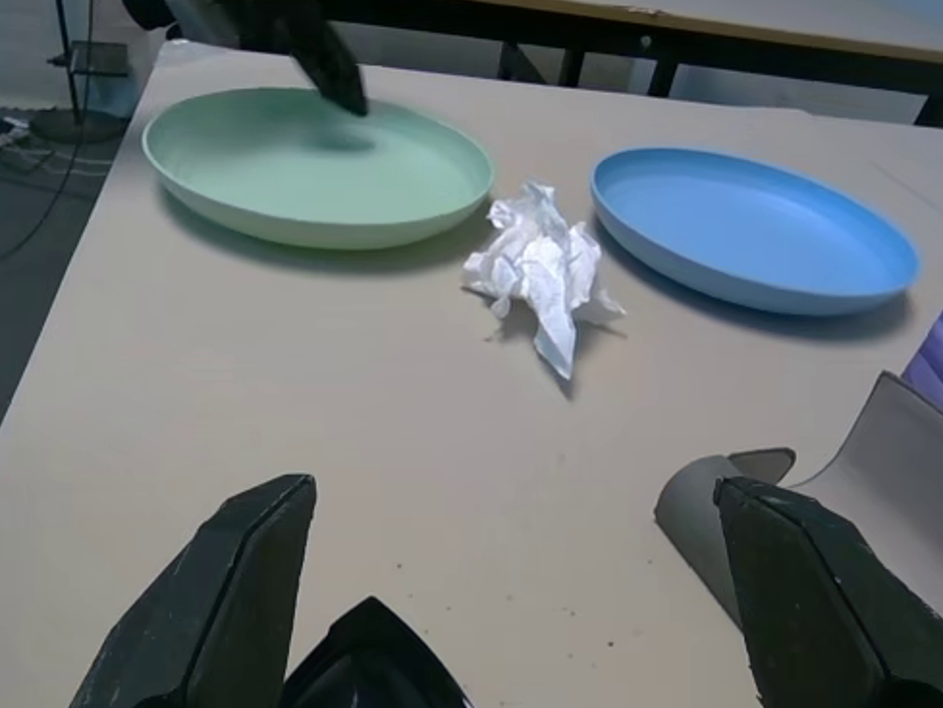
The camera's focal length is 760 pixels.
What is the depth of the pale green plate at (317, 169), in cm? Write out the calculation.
True span ≈ 18.1 cm
Endpoints: (142, 141), (483, 197)
Apparent span = √((483 - 142)² + (197 - 141)²) = 346 px
Depth = focal length × true span / apparent span = 760 × 18.1 / 346 = 39.8 cm
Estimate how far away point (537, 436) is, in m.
0.28
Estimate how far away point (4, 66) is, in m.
2.12
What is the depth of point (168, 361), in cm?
28.2
